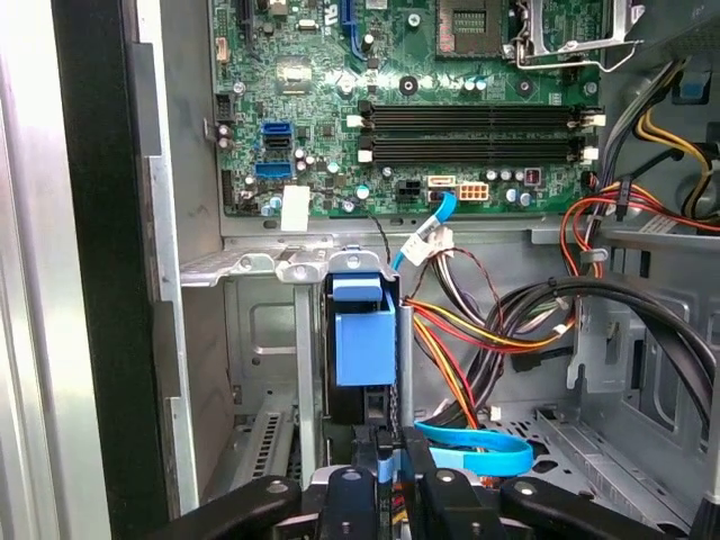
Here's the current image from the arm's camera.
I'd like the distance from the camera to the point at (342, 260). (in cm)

15.0 centimeters

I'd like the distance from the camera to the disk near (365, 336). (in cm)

15.6 centimeters

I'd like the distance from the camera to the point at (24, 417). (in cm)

31.5 centimeters

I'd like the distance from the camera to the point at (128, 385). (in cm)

13.7 centimeters

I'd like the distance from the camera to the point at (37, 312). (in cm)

30.5 centimeters

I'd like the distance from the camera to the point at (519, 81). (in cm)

28.2 centimeters

